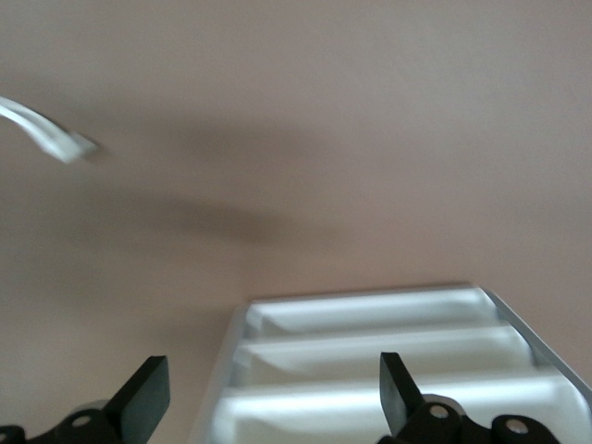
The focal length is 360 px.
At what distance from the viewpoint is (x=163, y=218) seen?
38.1 centimetres

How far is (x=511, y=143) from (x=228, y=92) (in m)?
0.28

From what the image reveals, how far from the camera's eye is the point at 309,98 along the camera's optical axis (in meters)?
0.34

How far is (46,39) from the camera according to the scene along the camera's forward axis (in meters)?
0.32

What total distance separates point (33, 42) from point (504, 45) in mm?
426

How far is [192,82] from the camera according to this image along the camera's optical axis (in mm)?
335

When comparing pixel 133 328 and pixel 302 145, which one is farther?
pixel 133 328

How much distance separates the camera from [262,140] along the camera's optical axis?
0.35 meters

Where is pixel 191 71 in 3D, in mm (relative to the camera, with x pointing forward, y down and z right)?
(331, -143, -100)

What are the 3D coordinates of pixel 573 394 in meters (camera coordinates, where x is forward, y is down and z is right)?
(0.250, 0.118, 0.192)

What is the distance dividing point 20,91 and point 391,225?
0.39 metres

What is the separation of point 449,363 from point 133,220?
345 millimetres

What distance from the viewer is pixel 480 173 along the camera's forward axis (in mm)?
357

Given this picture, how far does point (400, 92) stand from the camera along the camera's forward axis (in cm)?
33.4

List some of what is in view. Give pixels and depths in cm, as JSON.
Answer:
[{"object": "white curved strip", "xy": [47, 133], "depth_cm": 34.0}, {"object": "drawer fronts", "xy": [369, 357], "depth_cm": 32.7}]

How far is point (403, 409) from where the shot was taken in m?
0.12

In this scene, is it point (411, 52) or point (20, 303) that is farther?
point (20, 303)

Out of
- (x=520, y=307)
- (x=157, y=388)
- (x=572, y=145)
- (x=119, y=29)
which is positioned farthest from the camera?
(x=520, y=307)
